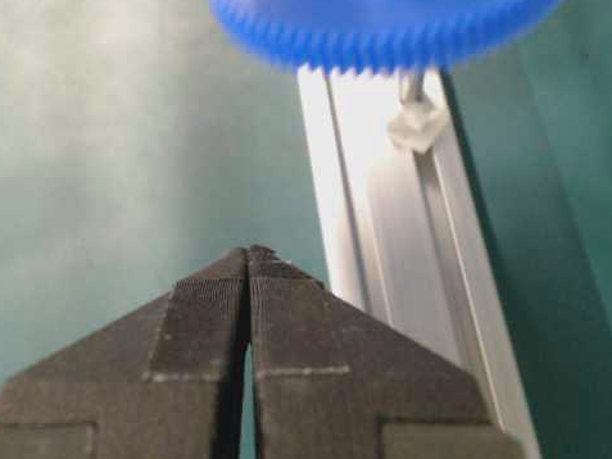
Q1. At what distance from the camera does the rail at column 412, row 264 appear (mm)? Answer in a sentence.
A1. The rail at column 412, row 264 appears at a camera distance of 324 mm.

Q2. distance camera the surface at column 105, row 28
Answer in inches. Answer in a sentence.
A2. The surface at column 105, row 28 has a depth from the camera of 16.4 in.

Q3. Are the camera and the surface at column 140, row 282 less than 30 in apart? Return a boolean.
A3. true

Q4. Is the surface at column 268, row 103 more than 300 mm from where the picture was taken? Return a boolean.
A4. true

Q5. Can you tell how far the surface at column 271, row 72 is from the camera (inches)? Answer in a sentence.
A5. The surface at column 271, row 72 lies at roughly 15.5 in from the camera.

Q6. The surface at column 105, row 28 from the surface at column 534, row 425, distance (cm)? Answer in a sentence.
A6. Between the surface at column 105, row 28 and the surface at column 534, row 425, the distance is 27.5 cm.

